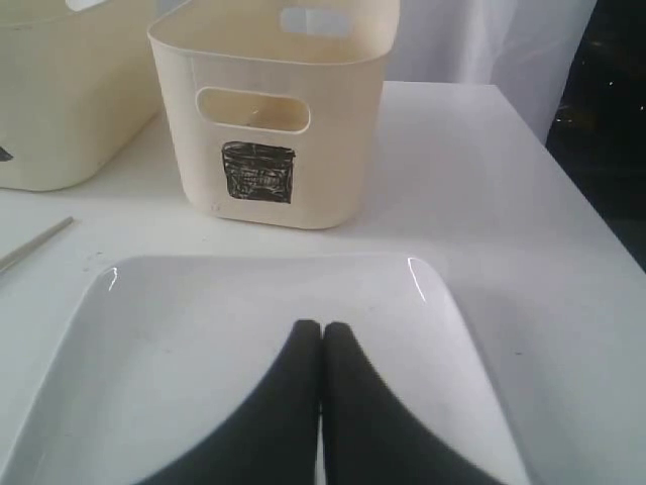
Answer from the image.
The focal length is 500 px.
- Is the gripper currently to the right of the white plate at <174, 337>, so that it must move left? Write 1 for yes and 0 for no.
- 1
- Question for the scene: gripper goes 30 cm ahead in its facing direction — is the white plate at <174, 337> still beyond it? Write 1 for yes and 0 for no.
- 0
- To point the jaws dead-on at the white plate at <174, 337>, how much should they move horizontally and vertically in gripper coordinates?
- left by 9.4 cm, down by 11.4 cm
